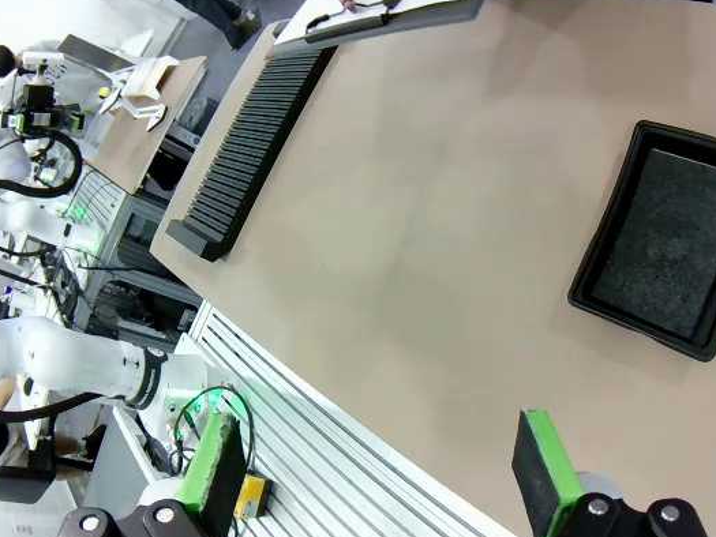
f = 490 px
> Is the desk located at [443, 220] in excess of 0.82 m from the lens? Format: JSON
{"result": false}
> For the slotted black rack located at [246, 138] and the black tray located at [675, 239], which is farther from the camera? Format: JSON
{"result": "slotted black rack"}
